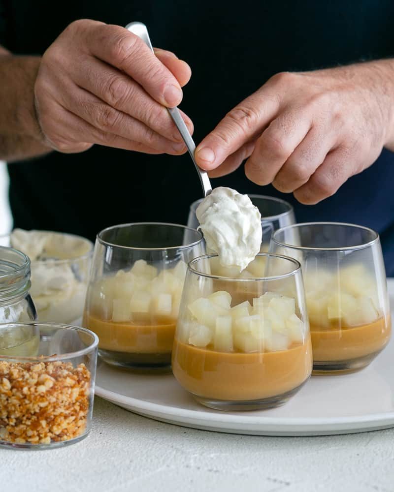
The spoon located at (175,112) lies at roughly seven hundred thirty-six millimetres from the camera.
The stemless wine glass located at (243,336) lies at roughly six hundred sixty-six millimetres from the camera.
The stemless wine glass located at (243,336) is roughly eighty-six millimetres across.
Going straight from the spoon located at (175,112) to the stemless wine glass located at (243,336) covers one hundred seventy-one millimetres.
